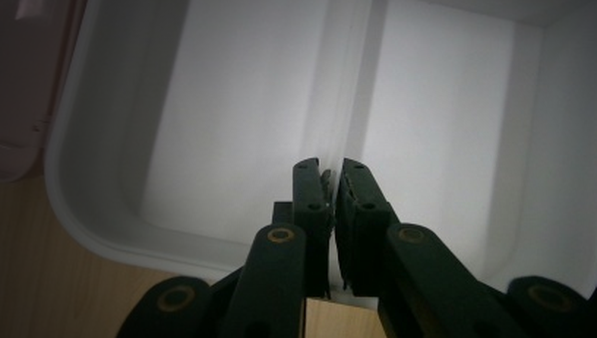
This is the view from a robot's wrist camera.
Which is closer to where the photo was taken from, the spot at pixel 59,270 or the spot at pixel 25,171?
spot at pixel 25,171
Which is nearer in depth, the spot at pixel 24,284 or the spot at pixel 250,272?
spot at pixel 250,272
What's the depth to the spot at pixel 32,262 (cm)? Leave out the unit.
31.4
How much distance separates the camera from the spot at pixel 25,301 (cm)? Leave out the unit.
31.2
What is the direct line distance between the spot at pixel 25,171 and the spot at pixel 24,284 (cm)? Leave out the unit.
20.3
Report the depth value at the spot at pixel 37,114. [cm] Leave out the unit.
21.7
